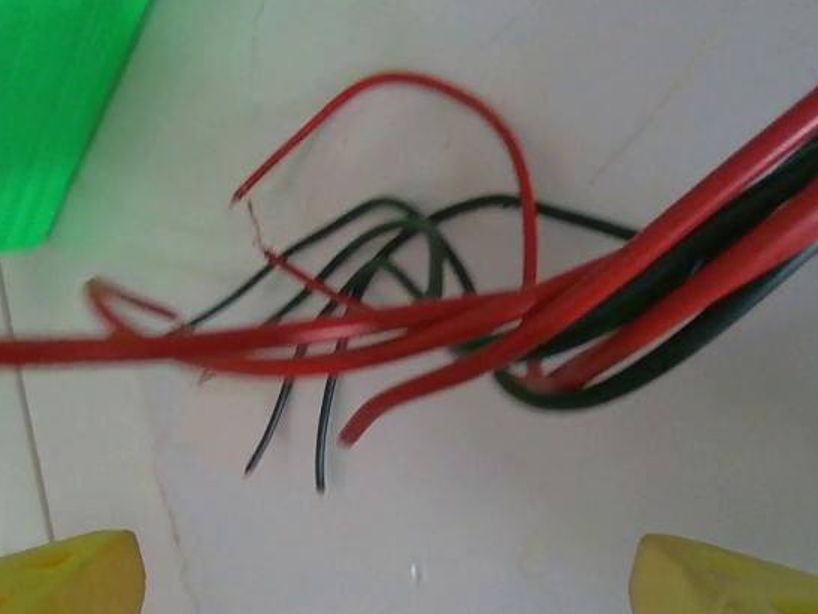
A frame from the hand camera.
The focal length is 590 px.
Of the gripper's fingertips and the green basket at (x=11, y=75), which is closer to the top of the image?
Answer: the green basket at (x=11, y=75)
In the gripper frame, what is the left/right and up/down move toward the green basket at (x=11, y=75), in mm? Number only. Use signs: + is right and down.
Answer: (-163, -68)
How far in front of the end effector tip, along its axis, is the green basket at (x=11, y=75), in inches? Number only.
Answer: 8.2
